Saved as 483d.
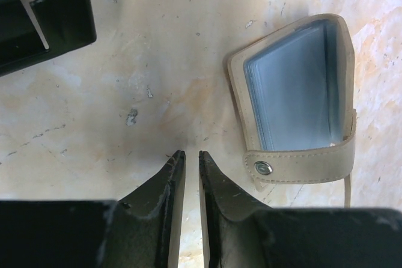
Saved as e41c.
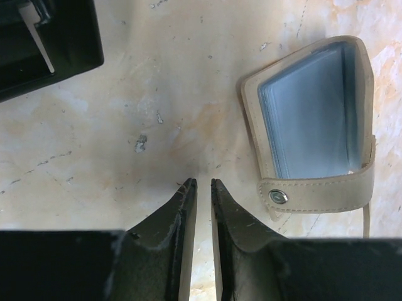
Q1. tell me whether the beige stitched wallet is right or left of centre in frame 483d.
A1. right

